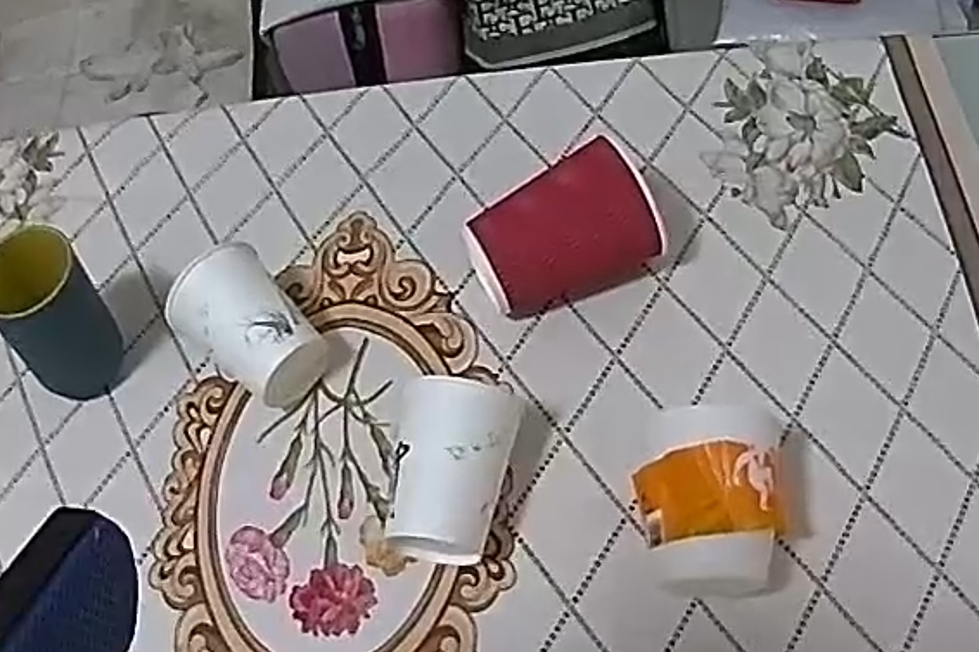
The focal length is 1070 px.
Suppose the red cup @ (582, 227) stays put and the white cup @ (225, 305) gets nudged away from it. Seen from the camera, does the white cup @ (225, 305) slide left or right?
=> left
If the red cup @ (582, 227) slides right in the image, does the sideways gap between it and the white cup @ (225, 305) get smaller?
=> no
